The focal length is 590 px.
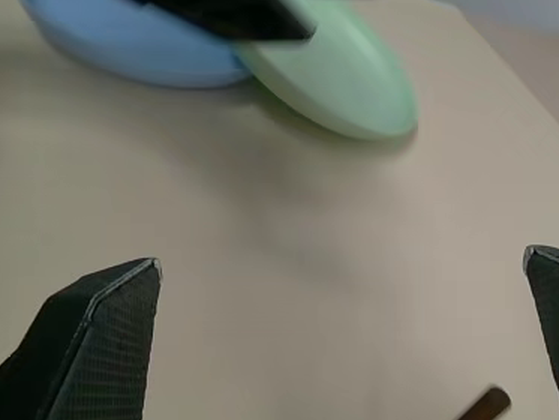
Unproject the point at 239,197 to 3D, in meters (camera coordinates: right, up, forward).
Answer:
(-0.023, 0.007, 0.339)

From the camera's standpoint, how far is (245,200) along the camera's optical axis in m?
0.339

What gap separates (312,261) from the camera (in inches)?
12.58

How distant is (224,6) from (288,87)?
7.37 inches

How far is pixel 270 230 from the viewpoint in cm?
32.8

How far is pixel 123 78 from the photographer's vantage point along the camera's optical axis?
383 millimetres

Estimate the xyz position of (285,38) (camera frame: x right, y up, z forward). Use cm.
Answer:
(0.2, 6.0, 20.9)

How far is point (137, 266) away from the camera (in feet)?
0.307

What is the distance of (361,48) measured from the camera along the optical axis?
0.519 meters

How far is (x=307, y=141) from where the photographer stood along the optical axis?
1.315ft

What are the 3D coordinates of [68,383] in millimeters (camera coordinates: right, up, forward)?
(-23, -19, 64)

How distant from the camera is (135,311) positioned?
0.091 m

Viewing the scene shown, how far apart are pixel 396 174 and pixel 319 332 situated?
0.160m

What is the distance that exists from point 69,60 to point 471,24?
508 millimetres

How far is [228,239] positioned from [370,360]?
3.79 inches

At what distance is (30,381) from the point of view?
63 mm
